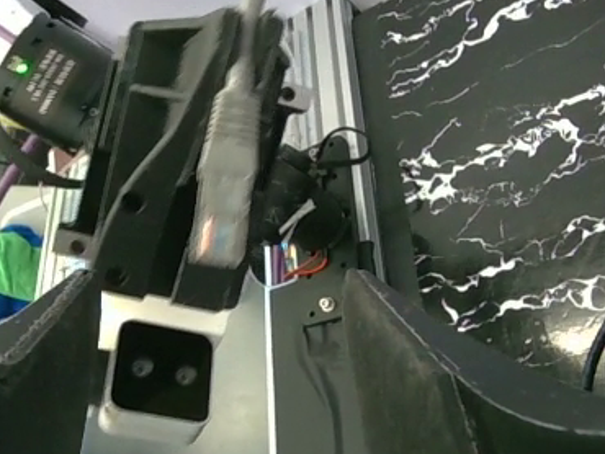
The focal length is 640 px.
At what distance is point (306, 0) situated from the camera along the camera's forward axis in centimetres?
80.1

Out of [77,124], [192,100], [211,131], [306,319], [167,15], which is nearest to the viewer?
[211,131]

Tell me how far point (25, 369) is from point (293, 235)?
532 millimetres

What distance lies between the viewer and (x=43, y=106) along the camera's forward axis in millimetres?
307

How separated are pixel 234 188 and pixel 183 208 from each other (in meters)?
0.08

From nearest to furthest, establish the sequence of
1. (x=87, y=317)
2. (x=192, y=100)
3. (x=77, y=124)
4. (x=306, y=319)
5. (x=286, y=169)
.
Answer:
(x=87, y=317) < (x=192, y=100) < (x=77, y=124) < (x=286, y=169) < (x=306, y=319)

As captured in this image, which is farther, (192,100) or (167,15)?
(167,15)

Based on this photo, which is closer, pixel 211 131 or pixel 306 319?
pixel 211 131

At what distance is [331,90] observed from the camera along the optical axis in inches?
28.93

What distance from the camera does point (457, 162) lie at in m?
0.61

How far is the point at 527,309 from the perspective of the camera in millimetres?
526

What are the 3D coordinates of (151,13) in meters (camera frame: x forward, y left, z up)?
(0.800, 0.195, 0.276)

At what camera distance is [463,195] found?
593mm

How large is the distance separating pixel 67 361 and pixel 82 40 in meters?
0.25

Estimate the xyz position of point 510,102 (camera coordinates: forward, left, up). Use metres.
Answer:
(0.595, -0.186, 0.113)

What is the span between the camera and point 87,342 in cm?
13.1

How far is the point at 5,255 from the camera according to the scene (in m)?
1.47

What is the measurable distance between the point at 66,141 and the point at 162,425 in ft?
0.50

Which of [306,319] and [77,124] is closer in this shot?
[77,124]

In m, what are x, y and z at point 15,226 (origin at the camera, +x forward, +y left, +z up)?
(1.579, 0.739, 0.001)

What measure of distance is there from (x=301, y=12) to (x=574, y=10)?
34.1cm

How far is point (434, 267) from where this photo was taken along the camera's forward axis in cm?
58.6

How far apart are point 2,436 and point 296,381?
56.0cm
